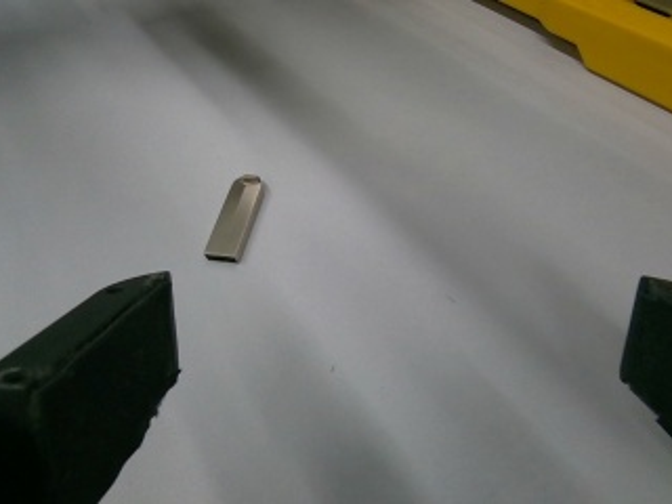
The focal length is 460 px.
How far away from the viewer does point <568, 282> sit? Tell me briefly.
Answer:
The depth of point <568, 282> is 14.2 centimetres.
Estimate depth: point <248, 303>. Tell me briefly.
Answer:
Point <248, 303> lies at roughly 15.4 centimetres from the camera.
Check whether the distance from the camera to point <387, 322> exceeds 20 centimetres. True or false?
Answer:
False.
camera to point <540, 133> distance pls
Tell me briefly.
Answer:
From where the picture was taken, point <540, 133> is about 18.0 centimetres away.
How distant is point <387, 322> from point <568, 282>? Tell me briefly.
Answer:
Measured point to point, point <568, 282> and point <387, 322> are 5.9 centimetres apart.
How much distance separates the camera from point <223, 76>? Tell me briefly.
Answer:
The distance between the lens and point <223, 76> is 23.0 centimetres.
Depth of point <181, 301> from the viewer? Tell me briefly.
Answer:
Measured from the camera, point <181, 301> is 15.8 centimetres away.
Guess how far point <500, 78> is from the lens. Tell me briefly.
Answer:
The distance between the lens and point <500, 78> is 20.2 centimetres.
